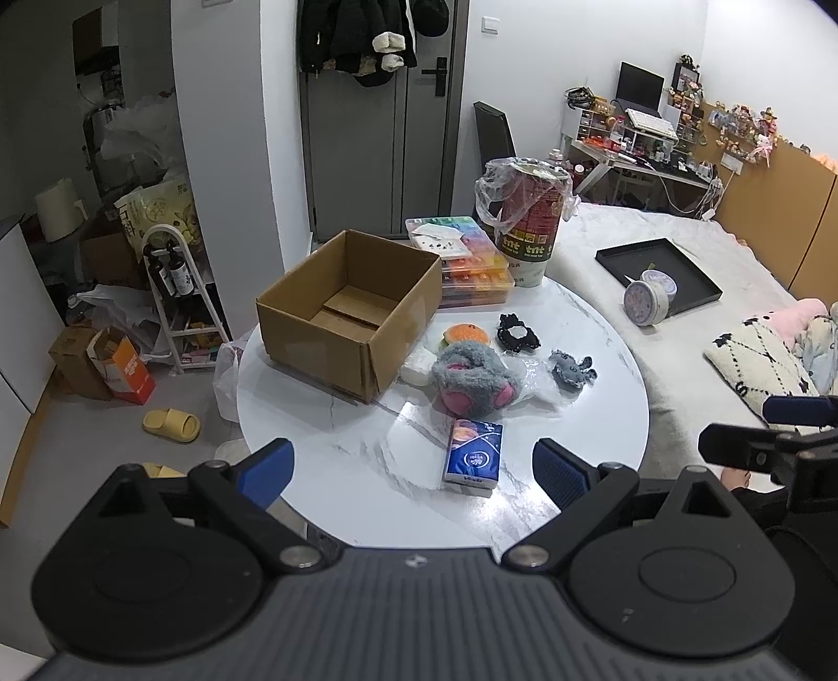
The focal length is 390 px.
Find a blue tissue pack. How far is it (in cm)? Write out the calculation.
Location: (473, 456)
Opposite edges: (448, 449), (500, 458)
Span in pixels = sqrt((500 - 448)^2 + (458 - 449)^2) = 53 px
Actual span ≈ 5.4 cm
Depth = focal length * actual span / span in pixels = 390 * 5.4 / 53 = 39.7 cm
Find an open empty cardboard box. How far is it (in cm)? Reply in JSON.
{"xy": [348, 308], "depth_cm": 56.1}
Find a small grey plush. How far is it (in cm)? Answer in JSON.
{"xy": [571, 367], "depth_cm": 47.9}
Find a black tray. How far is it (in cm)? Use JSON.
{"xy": [680, 266], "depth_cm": 122.6}
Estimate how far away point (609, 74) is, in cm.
155.4
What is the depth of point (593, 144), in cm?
167.0
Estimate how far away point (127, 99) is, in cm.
113.9
